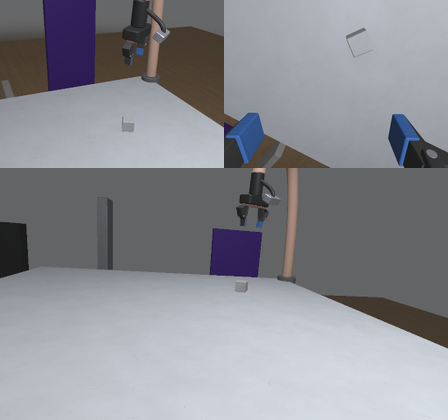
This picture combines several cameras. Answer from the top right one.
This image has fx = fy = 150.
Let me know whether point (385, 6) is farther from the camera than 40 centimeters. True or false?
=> false
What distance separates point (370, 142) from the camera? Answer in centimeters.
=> Depth: 44.0 centimeters.
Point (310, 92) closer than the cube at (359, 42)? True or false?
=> false
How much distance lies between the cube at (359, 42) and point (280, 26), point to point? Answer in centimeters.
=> It's about 16.2 centimeters.
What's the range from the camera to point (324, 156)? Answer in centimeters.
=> I'd say 47.9 centimeters.
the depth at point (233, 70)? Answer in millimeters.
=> It's about 349 millimeters away.
